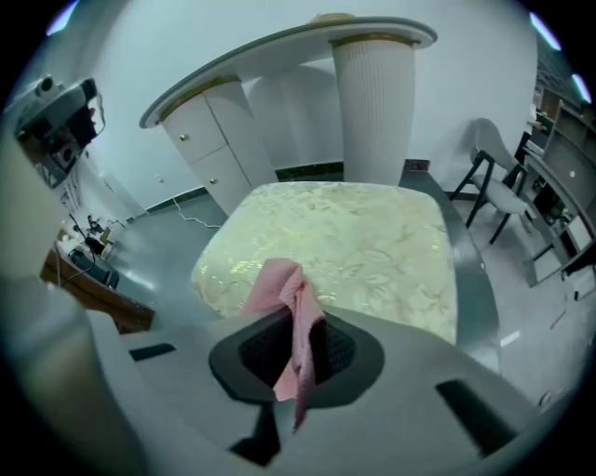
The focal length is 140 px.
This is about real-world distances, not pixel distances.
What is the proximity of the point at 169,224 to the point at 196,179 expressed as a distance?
0.59 metres

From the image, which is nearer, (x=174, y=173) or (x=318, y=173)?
(x=318, y=173)

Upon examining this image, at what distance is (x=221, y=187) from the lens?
1.975ft

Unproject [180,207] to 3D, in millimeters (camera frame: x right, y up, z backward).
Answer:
(-1452, 332, -1418)

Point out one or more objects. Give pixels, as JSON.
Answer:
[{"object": "cloth", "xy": [284, 297]}]

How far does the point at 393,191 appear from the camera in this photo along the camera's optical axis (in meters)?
0.18

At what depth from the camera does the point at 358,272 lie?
12.8cm

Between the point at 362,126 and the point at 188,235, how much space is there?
1.37m

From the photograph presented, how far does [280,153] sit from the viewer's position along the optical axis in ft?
3.17

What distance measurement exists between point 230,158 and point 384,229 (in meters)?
0.63

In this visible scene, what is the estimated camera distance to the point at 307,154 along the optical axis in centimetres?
94.7

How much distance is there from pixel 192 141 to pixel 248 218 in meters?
0.52

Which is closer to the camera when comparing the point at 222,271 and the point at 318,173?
the point at 222,271

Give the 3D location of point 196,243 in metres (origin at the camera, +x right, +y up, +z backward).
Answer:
(-0.775, -0.065, -0.929)

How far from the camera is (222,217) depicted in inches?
40.58

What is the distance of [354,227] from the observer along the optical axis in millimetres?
159

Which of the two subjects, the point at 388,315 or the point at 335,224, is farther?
the point at 335,224

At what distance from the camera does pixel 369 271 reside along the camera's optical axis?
126 millimetres
